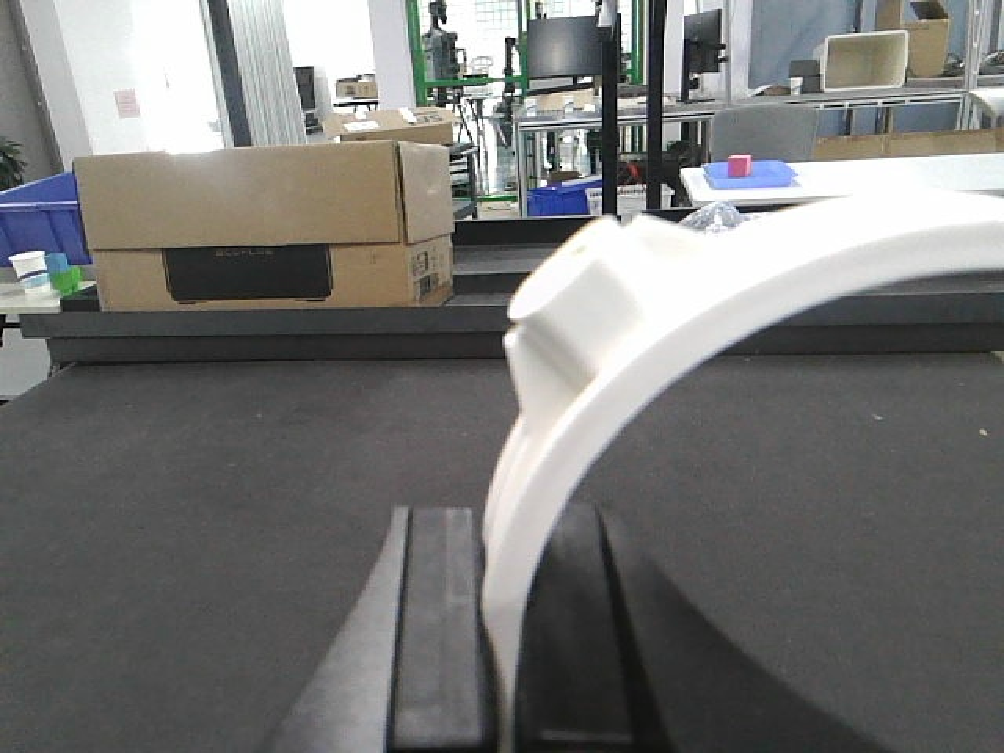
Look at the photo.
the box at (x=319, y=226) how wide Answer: 0.21 meters.
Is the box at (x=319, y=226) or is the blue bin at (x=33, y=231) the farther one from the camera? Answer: The blue bin.
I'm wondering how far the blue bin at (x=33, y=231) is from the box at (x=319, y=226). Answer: 1.02 meters.
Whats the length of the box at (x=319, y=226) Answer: 0.50 meters.
